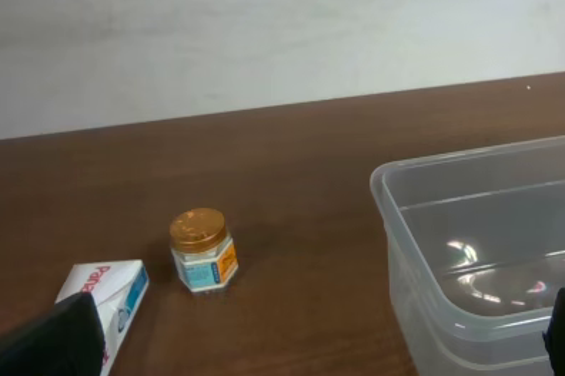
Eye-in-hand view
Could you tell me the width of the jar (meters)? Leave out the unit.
0.041
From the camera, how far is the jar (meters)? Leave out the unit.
0.318
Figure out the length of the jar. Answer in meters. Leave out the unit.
0.059
